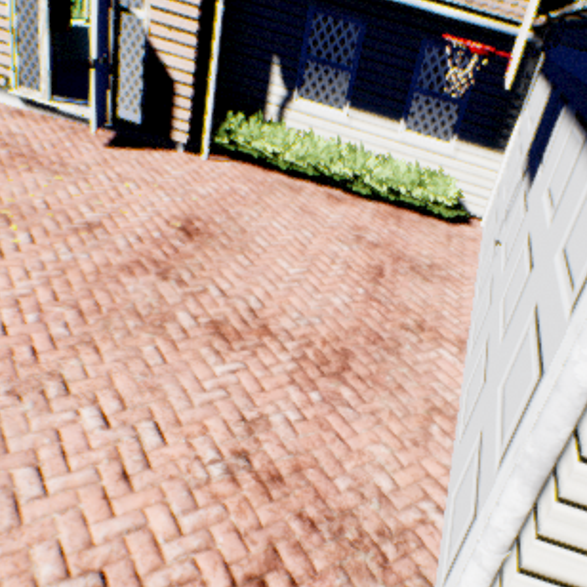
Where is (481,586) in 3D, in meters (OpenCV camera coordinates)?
(0.67, 1.05, 2.01)

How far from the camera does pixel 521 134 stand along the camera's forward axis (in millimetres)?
8923

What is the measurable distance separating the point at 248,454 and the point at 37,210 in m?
4.96

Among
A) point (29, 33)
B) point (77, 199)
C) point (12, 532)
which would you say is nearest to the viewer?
point (12, 532)

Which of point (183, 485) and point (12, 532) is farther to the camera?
point (183, 485)

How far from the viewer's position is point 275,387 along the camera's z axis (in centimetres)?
543

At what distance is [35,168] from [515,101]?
25.0 feet

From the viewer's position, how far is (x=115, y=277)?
6835 mm

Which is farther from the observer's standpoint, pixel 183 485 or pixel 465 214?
pixel 465 214

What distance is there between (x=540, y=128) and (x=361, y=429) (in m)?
3.82

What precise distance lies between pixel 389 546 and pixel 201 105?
9.32m

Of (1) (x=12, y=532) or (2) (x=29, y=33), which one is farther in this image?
(2) (x=29, y=33)

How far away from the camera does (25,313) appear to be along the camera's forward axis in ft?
19.4

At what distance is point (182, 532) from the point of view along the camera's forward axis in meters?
3.83

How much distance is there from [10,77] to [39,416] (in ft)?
30.2

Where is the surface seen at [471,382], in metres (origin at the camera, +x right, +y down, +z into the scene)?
(1.57, 0.78, 5.13)

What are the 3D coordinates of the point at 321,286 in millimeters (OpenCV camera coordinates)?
(371, -53, 7518)

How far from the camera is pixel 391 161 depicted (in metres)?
10.9

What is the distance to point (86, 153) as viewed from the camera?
1051cm

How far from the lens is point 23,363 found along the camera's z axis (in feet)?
17.1

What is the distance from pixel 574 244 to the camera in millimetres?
2920

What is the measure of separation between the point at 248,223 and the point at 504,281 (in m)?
4.58

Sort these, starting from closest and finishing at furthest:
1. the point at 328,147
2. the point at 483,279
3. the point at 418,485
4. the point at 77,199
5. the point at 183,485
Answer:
the point at 183,485 < the point at 418,485 < the point at 483,279 < the point at 77,199 < the point at 328,147
